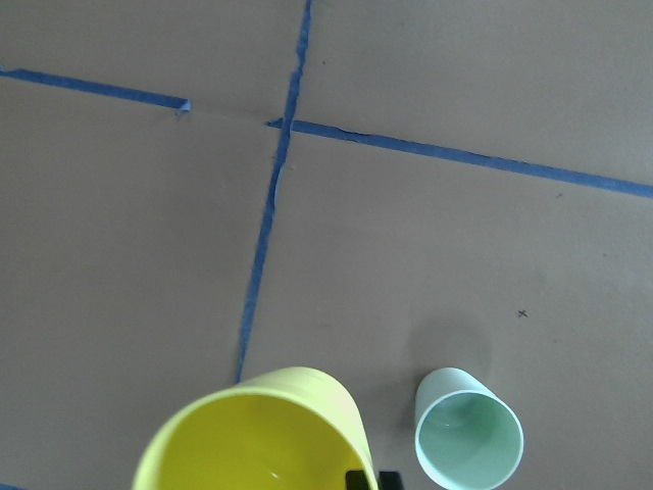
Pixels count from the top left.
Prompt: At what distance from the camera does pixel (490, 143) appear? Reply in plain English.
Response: Pixel (490, 143) appears at a camera distance of 40.4 centimetres.

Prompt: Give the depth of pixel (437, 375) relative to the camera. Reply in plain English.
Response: The depth of pixel (437, 375) is 40.1 centimetres.

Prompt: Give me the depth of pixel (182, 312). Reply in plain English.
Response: The depth at pixel (182, 312) is 43.2 centimetres.

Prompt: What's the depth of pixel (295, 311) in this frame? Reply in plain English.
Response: From the lens, pixel (295, 311) is about 42.4 centimetres away.

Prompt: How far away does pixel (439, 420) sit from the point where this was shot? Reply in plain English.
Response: The depth at pixel (439, 420) is 41.2 centimetres.

